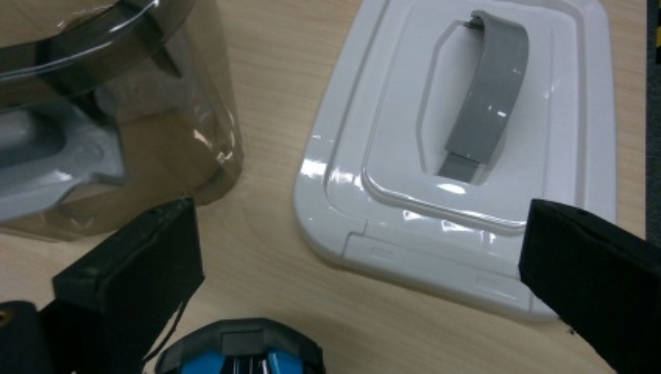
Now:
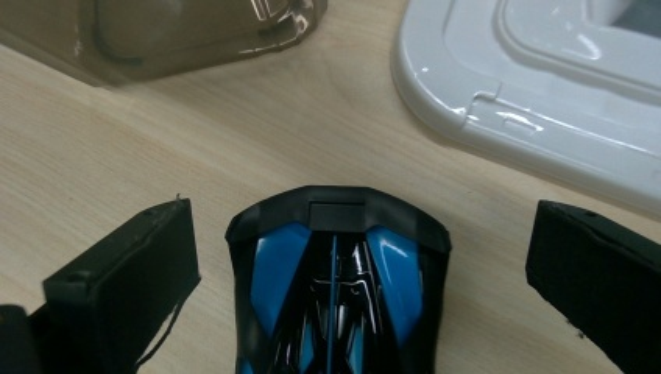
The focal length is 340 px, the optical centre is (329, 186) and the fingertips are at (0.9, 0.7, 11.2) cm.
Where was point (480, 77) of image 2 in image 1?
[353, 217]
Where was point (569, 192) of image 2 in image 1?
[427, 297]
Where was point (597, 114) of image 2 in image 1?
[438, 238]
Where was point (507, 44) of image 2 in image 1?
[370, 190]
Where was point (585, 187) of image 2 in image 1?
[437, 292]
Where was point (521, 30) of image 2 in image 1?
[379, 180]
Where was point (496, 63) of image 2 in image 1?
[365, 204]
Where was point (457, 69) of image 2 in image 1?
[336, 213]
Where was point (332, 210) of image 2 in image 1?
[238, 338]
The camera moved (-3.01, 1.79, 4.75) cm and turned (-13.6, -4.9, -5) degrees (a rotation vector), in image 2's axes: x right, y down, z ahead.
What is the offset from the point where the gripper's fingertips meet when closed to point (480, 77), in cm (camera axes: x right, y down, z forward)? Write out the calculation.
Match in image 1: (353, 217)
Lens distortion: small
Without the rotation = (353, 217) rotated by (13.6, 4.9, 5) degrees = (384, 139)
Parallax in x = 384 - 480 = -96 px
Pixels from centre = 384 - 329 = 55 px
Depth = (focal length × move right - pixels from centre × move ahead) / parallax = (340 × (-3.01) - 55 × 4.75) / (-96) = (-1023.4 - 261.25) / (-96) = -1284.65 / (-96) = 13.4 cm
Right of the camera = (x - centre x) × depth / focal length = (480 - 329) × 13.4 / 340 = 6.0 cm
Down from the camera = (y - centre y) × depth / focal length = (77 - 186) × 13.4 / 340 = -4.3 cm
From the fingertips = (right, down, depth) - fingertips = (6.0, -4.3, 13.4) - (0.9, 0.7, 11.2) = (5.1, -5.0, 2.2) cm
Between the fingers? no
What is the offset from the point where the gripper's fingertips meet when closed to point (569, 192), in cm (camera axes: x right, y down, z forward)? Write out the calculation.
Match in image 1: (427, 297)
Lens distortion: small
Without the rotation = (427, 297) rotated by (13.6, 4.9, 5) degrees = (447, 223)
Parallax in x = 447 - 569 = -122 px
Pixels from centre = 447 - 329 = 118 px
Depth = (focal length × move right - pixels from centre × move ahead) / parallax = (340 × (-3.01) - 118 × 4.75) / (-122) = (-1023.4 - 560.5) / (-122) = -1583.9 / (-122) = 13.0 cm
Right of the camera = (x - centre x) × depth / focal length = (569 - 329) × 13.0 / 340 = 9.2 cm
Down from the camera = (y - centre y) × depth / focal length = (192 - 186) × 13.0 / 340 = 0.2 cm
From the fingertips = (right, down, depth) - fingertips = (9.2, 0.2, 13.0) - (0.9, 0.7, 11.2) = (8.3, -0.5, 1.8) cm
Between the fingers? no
